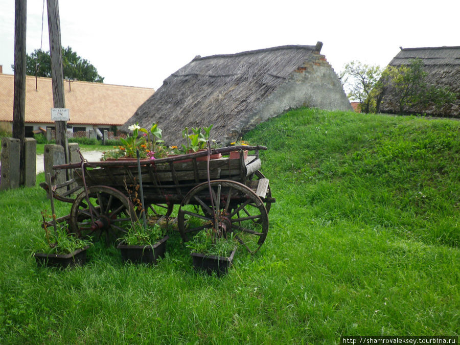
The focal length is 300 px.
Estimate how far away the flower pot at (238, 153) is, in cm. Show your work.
Edges: (229, 154), (247, 154)
Actual span ≈ 20.8 cm
Span in pixels = 247 - 229 = 18 px
Depth = focal length * actual span / span in pixels = 300 * 20.8 / 18 = 346.7 cm
